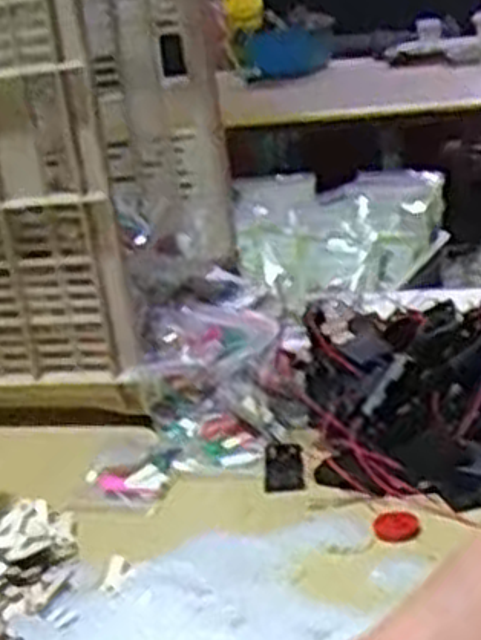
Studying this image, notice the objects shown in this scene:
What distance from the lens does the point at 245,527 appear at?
798 millimetres

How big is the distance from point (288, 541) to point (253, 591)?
8.1cm

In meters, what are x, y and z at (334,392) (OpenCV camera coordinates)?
(0.077, 0.060, 0.914)

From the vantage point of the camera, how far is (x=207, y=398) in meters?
0.95

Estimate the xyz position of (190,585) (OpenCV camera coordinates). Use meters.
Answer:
(-0.031, 0.166, 0.684)

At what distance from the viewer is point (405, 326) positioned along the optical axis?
3.088ft

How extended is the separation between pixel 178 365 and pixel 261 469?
13.9cm

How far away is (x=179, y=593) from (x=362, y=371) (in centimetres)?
29.5

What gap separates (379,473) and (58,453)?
0.30 metres

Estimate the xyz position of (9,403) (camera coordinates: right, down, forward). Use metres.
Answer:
(-0.211, 0.077, 1.011)

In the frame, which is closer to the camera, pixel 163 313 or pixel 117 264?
pixel 117 264

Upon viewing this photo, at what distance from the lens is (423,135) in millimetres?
2862

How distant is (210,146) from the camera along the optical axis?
4.040 ft

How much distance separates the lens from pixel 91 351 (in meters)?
0.98

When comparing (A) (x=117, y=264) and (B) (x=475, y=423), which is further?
(A) (x=117, y=264)

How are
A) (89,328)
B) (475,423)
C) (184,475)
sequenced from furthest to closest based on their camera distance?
(89,328) → (184,475) → (475,423)

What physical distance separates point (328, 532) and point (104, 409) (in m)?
0.28

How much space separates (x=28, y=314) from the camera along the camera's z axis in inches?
38.52

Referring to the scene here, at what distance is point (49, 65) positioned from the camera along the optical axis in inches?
35.43

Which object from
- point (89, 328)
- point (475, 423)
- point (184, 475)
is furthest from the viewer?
point (89, 328)

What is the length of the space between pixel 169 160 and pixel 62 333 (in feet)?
0.99

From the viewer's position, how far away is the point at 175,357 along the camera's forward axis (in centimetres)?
96.9
